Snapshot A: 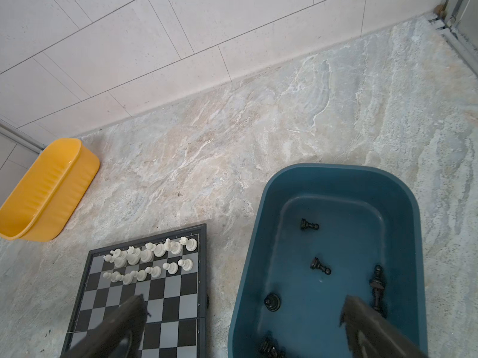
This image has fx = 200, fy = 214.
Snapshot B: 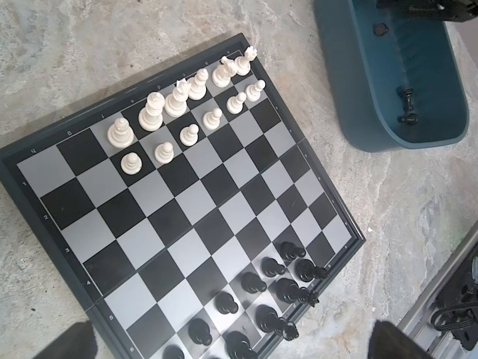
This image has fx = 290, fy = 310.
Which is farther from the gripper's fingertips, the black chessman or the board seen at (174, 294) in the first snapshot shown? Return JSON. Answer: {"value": "board"}
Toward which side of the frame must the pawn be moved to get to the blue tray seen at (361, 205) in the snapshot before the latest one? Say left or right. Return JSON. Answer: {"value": "right"}
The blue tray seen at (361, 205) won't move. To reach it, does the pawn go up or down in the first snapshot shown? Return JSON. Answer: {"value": "up"}
